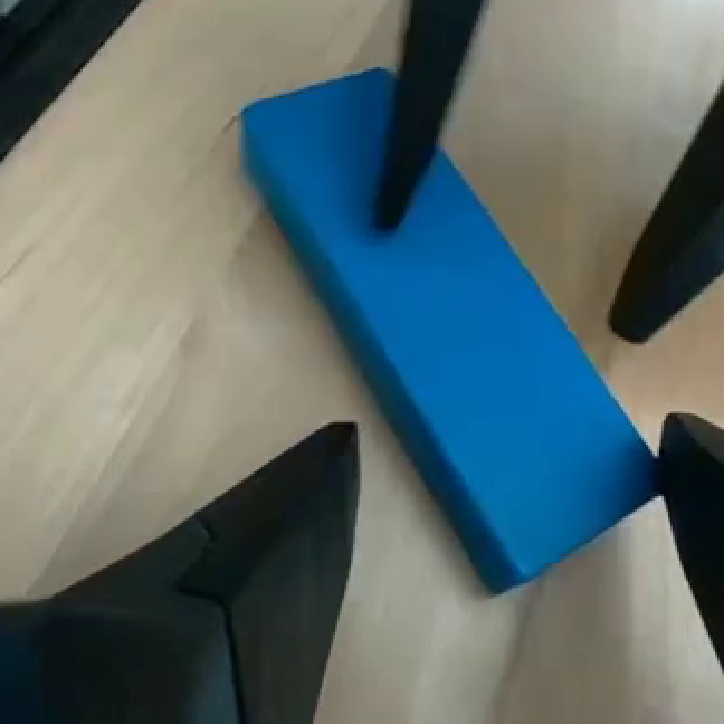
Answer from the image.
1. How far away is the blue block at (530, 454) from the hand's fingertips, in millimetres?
Roughly 7 mm
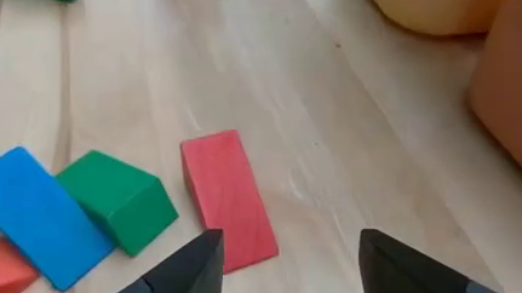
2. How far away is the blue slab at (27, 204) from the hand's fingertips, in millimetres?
Roughly 126 mm
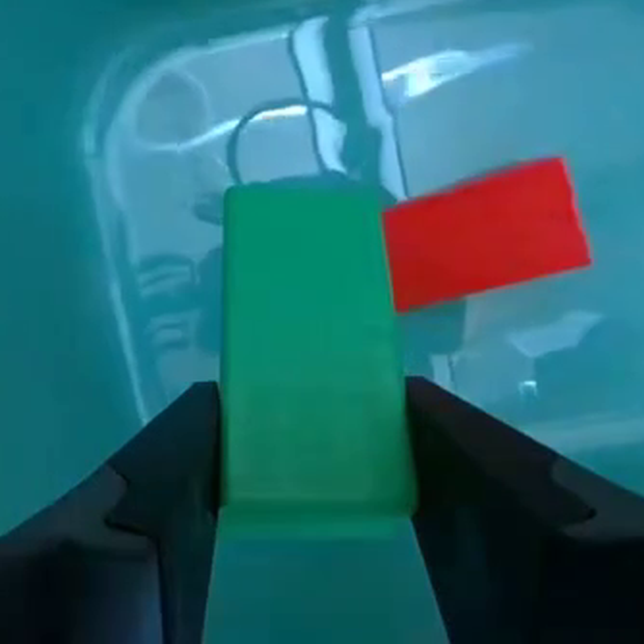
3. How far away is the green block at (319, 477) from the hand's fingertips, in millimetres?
Roughly 23 mm
